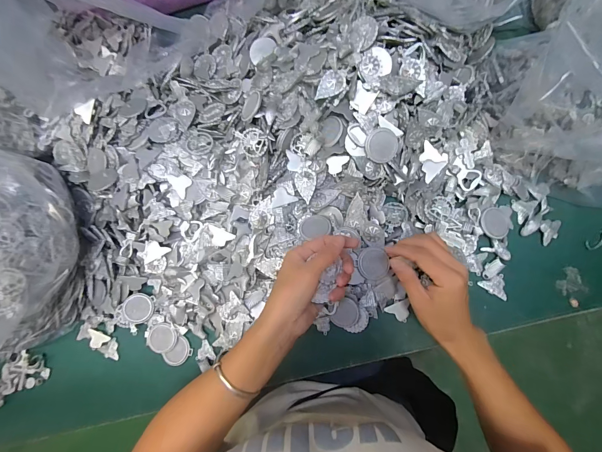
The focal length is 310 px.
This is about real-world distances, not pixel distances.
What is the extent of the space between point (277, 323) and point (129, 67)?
1.422ft

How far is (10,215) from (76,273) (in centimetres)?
11.8

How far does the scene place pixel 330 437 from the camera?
0.823 ft

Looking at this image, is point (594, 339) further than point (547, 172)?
Yes

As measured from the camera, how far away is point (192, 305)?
0.43 metres

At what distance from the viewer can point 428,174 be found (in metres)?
0.39

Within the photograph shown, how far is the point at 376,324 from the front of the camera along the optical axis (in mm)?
390

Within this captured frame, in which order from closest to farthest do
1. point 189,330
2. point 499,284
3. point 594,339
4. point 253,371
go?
point 253,371 < point 499,284 < point 189,330 < point 594,339

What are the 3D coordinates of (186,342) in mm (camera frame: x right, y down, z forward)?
(-158, 162, 430)

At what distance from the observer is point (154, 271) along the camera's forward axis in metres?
0.41

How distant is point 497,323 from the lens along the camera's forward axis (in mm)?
366

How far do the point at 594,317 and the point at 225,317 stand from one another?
120.3 cm

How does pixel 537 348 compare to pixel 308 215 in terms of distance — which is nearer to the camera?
pixel 308 215

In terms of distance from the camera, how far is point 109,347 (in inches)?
17.67

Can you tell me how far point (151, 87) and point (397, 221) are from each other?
1.251ft

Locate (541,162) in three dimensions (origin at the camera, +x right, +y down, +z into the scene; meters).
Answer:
(0.295, -0.078, 0.368)

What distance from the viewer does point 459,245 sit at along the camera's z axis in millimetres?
372

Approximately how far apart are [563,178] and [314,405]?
1.393 ft

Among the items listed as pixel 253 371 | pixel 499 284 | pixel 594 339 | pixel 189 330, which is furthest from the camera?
pixel 594 339

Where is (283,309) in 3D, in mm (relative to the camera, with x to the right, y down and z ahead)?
(-17, 81, 297)

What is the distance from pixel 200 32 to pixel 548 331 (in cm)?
126.1

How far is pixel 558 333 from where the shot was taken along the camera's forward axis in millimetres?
972
